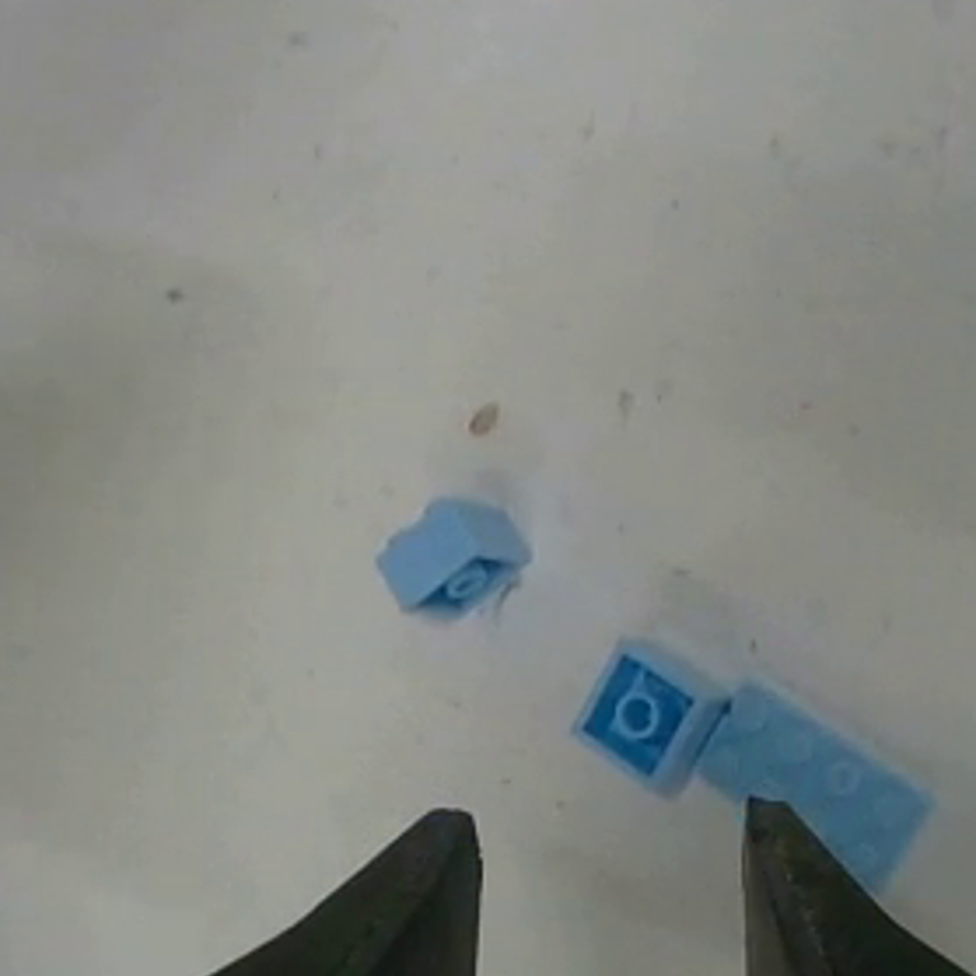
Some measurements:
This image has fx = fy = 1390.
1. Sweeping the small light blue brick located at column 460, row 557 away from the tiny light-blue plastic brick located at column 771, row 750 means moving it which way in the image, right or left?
Left
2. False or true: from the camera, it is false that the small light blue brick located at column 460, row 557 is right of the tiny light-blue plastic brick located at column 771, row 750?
True
